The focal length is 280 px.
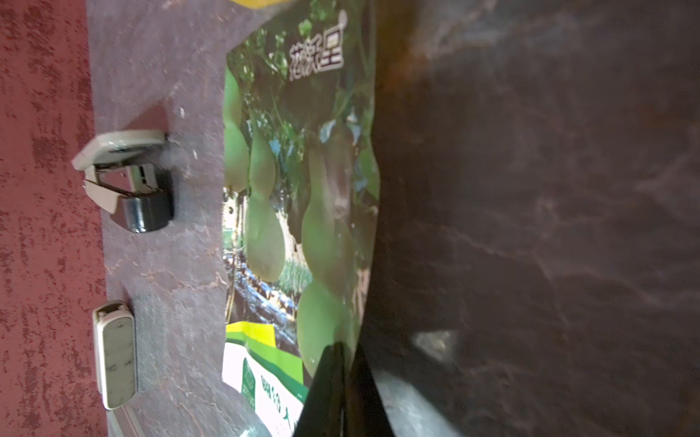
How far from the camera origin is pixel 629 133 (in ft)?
0.188

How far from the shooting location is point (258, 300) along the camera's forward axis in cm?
13.2

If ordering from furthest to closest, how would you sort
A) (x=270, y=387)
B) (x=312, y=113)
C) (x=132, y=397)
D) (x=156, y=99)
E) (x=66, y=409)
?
(x=66, y=409), (x=132, y=397), (x=156, y=99), (x=270, y=387), (x=312, y=113)

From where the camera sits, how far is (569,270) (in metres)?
0.067

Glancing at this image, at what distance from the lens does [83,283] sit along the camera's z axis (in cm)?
39.4

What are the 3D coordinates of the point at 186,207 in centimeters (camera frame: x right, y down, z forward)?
(-11.2, -0.7, 18.6)

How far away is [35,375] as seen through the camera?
1.229 ft

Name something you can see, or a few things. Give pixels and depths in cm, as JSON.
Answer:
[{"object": "bag", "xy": [304, 200], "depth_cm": 10.2}]

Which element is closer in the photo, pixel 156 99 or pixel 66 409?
pixel 156 99

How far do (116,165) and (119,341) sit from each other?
0.181m

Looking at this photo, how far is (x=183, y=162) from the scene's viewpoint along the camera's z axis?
181 millimetres

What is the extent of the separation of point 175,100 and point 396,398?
0.658 ft

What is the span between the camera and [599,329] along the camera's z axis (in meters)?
0.066

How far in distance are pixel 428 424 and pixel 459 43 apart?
0.353ft

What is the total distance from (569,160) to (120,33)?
0.325 metres

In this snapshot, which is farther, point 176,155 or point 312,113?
point 176,155

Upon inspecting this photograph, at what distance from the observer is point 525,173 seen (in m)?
0.069

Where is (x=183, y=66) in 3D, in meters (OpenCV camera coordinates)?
(-0.104, -0.089, 0.165)
